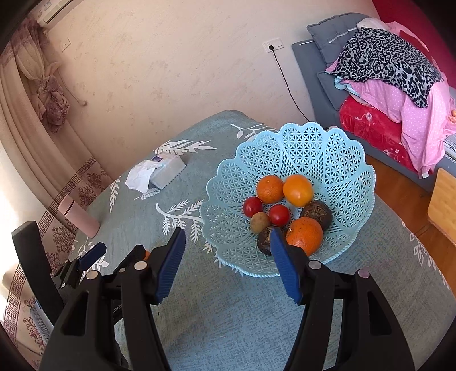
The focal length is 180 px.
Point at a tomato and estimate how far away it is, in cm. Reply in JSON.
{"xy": [252, 206], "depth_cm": 23.0}
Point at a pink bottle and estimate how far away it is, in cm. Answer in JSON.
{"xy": [79, 221], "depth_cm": 40.8}
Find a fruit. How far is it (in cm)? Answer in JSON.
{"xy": [298, 191], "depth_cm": 19.5}
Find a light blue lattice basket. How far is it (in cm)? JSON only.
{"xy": [331, 161], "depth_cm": 20.7}
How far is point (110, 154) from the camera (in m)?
1.032
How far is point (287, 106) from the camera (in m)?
1.270
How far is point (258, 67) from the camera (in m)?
1.047
